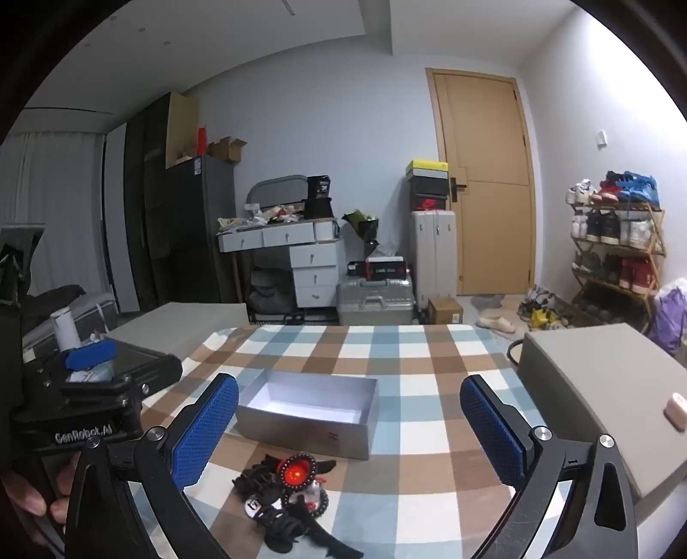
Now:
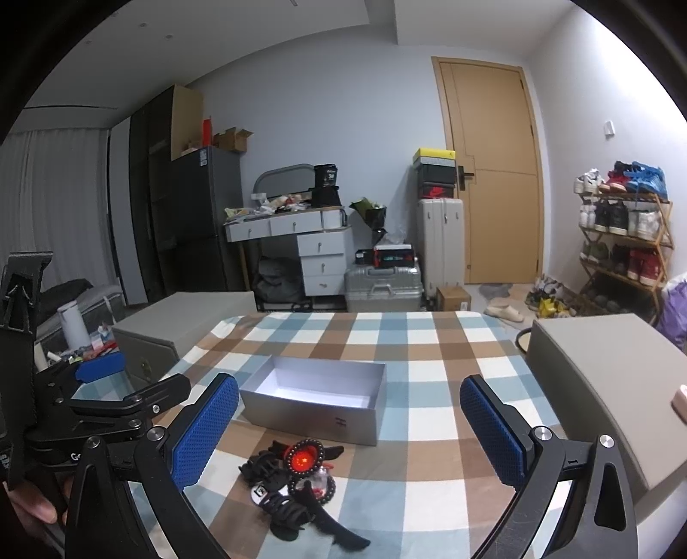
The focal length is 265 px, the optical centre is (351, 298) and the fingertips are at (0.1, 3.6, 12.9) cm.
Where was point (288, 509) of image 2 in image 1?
[283, 522]
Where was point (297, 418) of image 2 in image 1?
[290, 432]
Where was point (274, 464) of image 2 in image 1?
[267, 477]
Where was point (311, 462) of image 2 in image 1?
[304, 475]
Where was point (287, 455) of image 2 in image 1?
[280, 469]
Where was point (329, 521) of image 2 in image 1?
[322, 534]
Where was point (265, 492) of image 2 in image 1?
[258, 505]
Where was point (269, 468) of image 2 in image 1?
[262, 482]
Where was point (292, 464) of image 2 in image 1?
[285, 477]
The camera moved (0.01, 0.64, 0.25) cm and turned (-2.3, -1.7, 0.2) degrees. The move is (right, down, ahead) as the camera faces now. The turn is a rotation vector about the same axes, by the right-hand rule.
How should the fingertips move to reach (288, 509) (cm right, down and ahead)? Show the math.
Match in image 1: (283, 522)
Lens distortion: too large to triangulate
Estimated depth: about 17.2 cm
Right of the camera: about -5.4 cm
Down from the camera: about 18.3 cm
Offset = (right, down, depth) - fingertips = (-5.4, 18.3, 17.2) - (0.1, 3.6, 12.9) = (-5.5, 14.7, 4.3) cm
Would the fingertips close on that exact spot? no
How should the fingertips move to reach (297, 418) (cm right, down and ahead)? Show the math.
Match in image 1: (290, 432)
Lens distortion: too large to triangulate
Estimated depth: about 30.1 cm
Right of the camera: about -6.7 cm
Down from the camera: about 14.9 cm
Offset = (right, down, depth) - fingertips = (-6.7, 14.9, 30.1) - (0.1, 3.6, 12.9) = (-6.8, 11.3, 17.2) cm
Would the fingertips close on that exact spot? no
